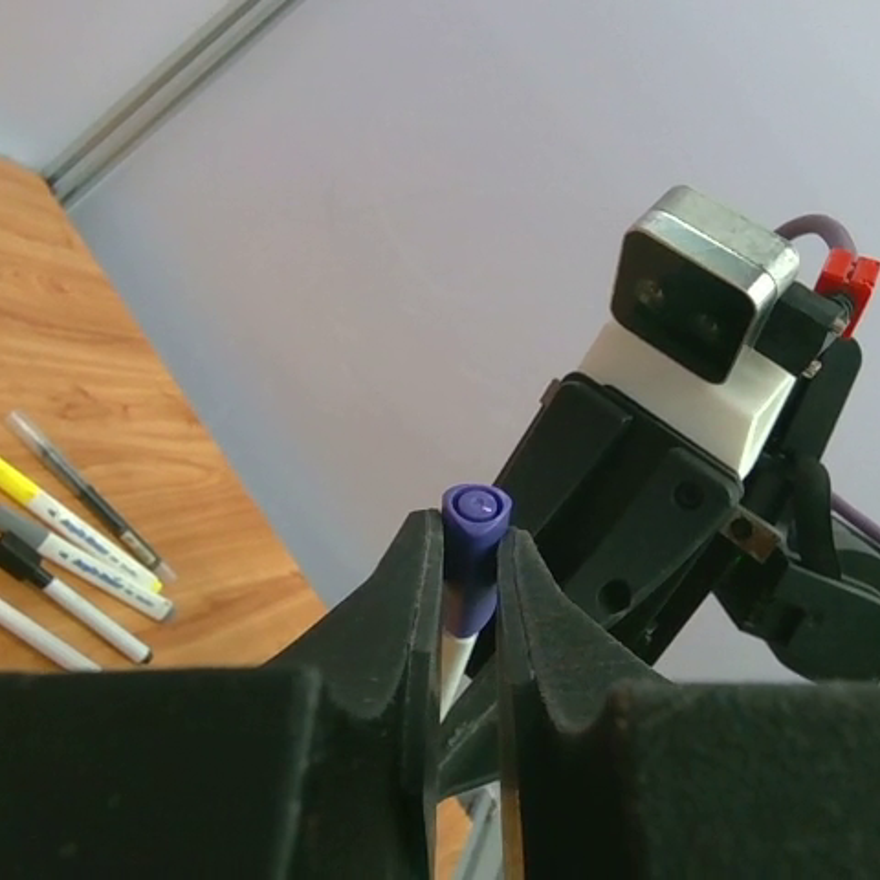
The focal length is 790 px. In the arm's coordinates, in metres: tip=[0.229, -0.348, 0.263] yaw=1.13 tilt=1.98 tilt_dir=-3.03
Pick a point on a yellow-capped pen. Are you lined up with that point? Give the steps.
Yellow-capped pen: pixel (0, 472)
Where the gripper would land if lowered straight down: left of the picture
Error right in the picture ~ -0.126 m (measured in the arm's xy plane; from this camera angle, the point appears right of the landing spot)
Error up in the picture ~ 0.274 m
Picture right, in the arm's axes = (cos(yaw), sin(yaw)) = (cos(1.13), sin(1.13)) = (0.427, 0.904)
Picture up, in the arm's axes = (-sin(yaw), cos(yaw)) = (-0.904, 0.427)
Move = error right * picture right + error up * picture up = -0.126 * (0.427, 0.904) + 0.274 * (-0.904, 0.427) = (-0.301, 0.003) m
New position = tip + move = (0.229, -0.348) + (-0.301, 0.003) = (-0.072, -0.345) m
Distance to move = sqrt((-0.301)**2 + 0.003**2) = 0.301 m
Lined up (within 0.02 m)? 0.301 >= 0.02, so no
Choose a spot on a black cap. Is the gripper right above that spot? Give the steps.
Black cap: pixel (11, 554)
Where the gripper would land if lowered straight down: left of the picture
Error right in the picture ~ -0.083 m (measured in the arm's xy plane; from this camera angle, the point appears right of the landing spot)
Error up in the picture ~ 0.235 m
Picture right, in the arm's axes = (cos(yaw), sin(yaw)) = (cos(1.13), sin(1.13)) = (0.427, 0.904)
Picture up, in the arm's axes = (-sin(yaw), cos(yaw)) = (-0.904, 0.427)
Move = error right * picture right + error up * picture up = -0.083 * (0.427, 0.904) + 0.235 * (-0.904, 0.427) = (-0.248, 0.025) m
New position = tip + move = (0.229, -0.348) + (-0.248, 0.025) = (-0.019, -0.323) m
Distance to move = sqrt((-0.248)**2 + 0.025**2) = 0.249 m
Lined up (within 0.02 m)? 0.249 >= 0.02, so no
